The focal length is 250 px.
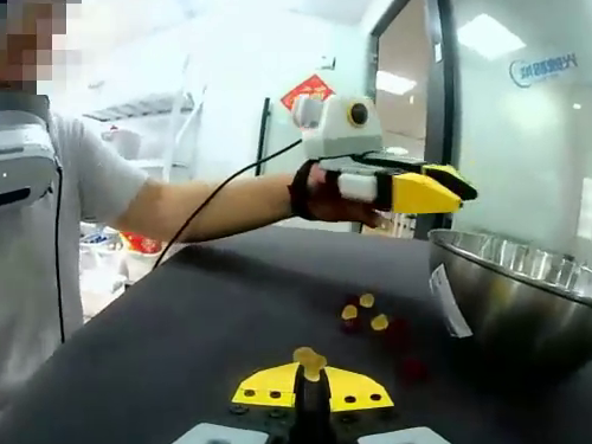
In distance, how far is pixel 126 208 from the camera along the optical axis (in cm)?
30.8

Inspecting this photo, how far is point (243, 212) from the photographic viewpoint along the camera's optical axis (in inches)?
13.15

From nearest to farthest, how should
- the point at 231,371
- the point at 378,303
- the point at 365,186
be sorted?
the point at 231,371 < the point at 365,186 < the point at 378,303

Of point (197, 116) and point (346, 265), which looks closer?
point (346, 265)

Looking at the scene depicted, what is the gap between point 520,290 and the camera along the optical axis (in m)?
0.085

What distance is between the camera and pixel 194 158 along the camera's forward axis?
1877 mm

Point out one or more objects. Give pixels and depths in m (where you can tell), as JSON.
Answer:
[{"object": "yellow candy", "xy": [306, 361]}, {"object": "bowl", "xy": [525, 301]}, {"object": "worktop", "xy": [158, 348], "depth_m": 0.134}]

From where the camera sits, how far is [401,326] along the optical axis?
19.8 cm

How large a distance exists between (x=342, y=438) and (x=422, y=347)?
0.488ft

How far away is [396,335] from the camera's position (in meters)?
0.183

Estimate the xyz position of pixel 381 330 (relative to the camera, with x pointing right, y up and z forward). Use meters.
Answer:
(0.073, -0.092, 0.191)

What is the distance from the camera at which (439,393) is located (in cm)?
11.0

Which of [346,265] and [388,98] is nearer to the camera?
[346,265]

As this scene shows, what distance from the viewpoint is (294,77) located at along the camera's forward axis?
5.519 feet

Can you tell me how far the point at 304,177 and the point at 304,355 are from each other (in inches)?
8.35

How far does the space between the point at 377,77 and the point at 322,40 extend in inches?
20.86

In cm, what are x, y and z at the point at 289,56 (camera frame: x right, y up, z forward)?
(-7.1, 131.4, 166.1)

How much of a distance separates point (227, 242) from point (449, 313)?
372 mm
